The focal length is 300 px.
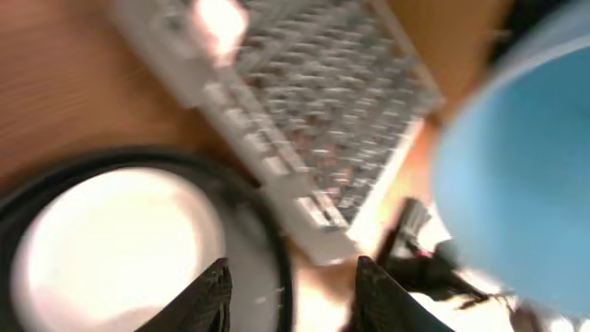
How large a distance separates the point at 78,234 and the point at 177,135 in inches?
6.44

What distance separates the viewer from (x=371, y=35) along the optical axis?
2.259ft

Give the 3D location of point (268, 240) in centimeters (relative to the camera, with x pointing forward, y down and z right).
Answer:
(43.9, 10.8, -4.0)

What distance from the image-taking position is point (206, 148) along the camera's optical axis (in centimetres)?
42.4

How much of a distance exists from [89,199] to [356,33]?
0.610 metres

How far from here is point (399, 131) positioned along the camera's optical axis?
63.3 cm

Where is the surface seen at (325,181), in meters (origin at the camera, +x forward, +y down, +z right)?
(0.525, 0.025, 0.053)

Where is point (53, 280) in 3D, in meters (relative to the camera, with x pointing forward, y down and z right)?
(0.285, 0.110, -0.234)

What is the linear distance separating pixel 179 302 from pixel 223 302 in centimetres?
2.4

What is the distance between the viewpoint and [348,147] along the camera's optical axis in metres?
0.578

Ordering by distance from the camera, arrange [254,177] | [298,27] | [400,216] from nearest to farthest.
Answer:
1. [254,177]
2. [298,27]
3. [400,216]

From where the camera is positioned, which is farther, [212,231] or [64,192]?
[212,231]

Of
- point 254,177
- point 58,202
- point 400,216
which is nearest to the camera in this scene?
point 58,202

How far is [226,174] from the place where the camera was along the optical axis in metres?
0.413

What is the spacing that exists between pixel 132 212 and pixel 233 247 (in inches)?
5.29

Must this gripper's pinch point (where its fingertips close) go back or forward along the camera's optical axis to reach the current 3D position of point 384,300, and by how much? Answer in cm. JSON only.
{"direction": "back", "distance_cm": 2.8}

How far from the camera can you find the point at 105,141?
0.352 metres

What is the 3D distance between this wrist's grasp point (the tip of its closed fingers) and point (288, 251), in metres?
0.351

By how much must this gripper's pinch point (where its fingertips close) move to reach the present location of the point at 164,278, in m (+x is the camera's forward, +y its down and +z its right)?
(0.247, 0.095, -0.150)

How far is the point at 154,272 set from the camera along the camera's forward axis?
33.8 cm

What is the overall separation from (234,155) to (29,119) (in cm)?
23.5

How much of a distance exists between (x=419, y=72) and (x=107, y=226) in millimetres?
697

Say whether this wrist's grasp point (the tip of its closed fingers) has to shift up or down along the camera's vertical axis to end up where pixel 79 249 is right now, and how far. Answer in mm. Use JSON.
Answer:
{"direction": "down", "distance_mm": 51}

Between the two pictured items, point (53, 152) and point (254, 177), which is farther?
point (254, 177)

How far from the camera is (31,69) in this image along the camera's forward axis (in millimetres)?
330

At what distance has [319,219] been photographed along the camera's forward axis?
424 mm
